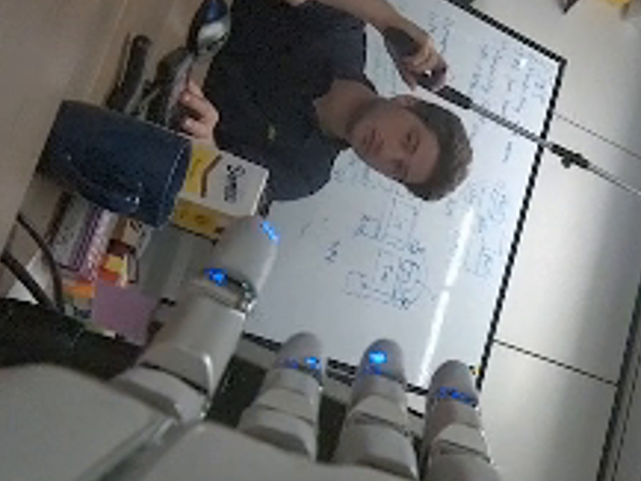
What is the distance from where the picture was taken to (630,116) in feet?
8.007

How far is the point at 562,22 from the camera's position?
243.5 cm

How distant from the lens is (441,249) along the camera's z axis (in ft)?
6.751

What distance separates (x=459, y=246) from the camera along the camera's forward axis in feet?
6.780

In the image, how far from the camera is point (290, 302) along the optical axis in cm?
199.8

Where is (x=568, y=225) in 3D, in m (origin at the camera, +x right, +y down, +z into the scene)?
(0.940, -0.061, 2.369)

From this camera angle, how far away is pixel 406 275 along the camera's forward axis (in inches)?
80.04

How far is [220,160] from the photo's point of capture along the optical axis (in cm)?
88.2

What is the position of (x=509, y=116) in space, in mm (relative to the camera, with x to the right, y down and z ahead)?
(621, -380, 2112)

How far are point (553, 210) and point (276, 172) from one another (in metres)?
1.267

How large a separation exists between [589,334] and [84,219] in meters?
2.035

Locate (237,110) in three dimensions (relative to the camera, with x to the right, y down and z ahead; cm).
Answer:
(-14.8, -24.4, 151.0)

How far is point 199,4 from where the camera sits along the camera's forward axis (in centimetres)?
110.4

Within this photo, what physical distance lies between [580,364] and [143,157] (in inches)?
81.44

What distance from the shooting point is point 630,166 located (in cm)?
242.9

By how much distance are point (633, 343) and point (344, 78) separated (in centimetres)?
153.9
